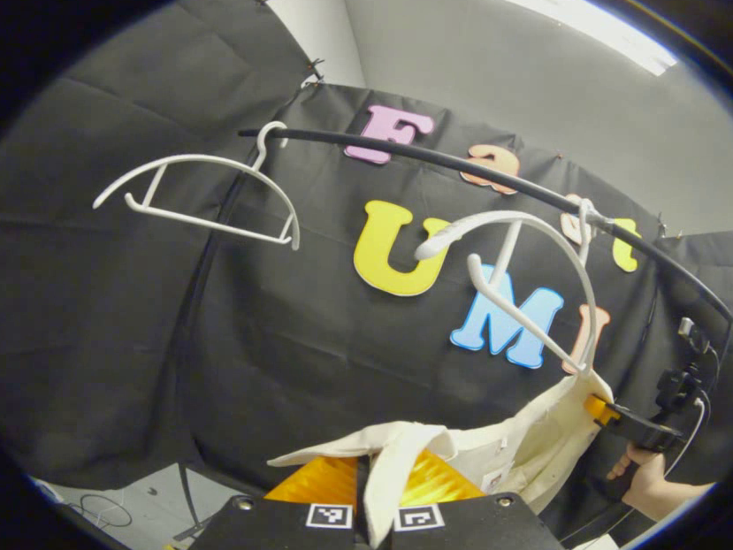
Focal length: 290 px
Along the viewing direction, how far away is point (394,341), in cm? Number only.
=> 83.8
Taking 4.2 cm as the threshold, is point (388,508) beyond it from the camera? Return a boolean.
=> True
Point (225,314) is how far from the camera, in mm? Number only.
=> 856
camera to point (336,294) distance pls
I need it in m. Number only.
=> 0.858
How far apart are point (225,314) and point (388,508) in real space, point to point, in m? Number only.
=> 0.928
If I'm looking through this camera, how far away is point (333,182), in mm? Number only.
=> 897
